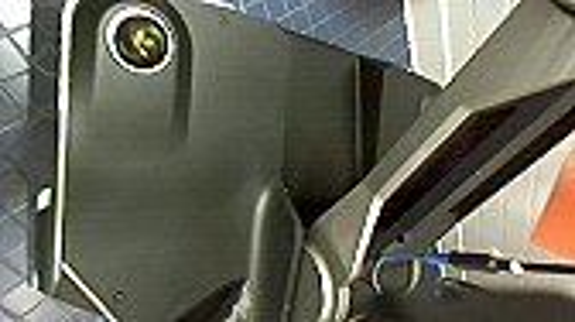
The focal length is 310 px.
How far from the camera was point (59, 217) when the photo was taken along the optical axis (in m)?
0.24

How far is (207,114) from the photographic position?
12.06 inches

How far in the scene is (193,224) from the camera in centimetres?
31.3

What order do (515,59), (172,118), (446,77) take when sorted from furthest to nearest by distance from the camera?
(446,77), (172,118), (515,59)

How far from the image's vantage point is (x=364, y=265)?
0.31 meters

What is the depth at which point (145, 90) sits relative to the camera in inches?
10.47

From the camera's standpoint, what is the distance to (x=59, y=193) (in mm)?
238

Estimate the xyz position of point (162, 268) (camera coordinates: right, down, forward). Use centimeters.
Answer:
(-11.8, 9.7, 29.8)

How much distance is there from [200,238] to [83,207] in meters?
0.11

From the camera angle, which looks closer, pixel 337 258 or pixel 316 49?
pixel 337 258

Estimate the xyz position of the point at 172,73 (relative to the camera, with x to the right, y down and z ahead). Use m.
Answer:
(-0.100, -0.087, 0.278)

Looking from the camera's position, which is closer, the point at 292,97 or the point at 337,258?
the point at 337,258

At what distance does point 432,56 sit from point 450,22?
105 millimetres

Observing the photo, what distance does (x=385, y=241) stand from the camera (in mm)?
306

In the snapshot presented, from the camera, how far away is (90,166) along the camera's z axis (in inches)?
9.81

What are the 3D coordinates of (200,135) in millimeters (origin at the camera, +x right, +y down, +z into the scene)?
(-83, -34, 305)

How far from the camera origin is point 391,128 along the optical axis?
0.51 meters

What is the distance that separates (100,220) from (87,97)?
4.03 inches

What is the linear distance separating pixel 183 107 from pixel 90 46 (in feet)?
0.28

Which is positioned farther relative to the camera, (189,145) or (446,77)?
(446,77)

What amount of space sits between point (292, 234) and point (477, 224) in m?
1.21

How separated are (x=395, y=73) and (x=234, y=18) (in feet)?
0.96

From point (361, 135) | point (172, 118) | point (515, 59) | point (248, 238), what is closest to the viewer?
point (515, 59)
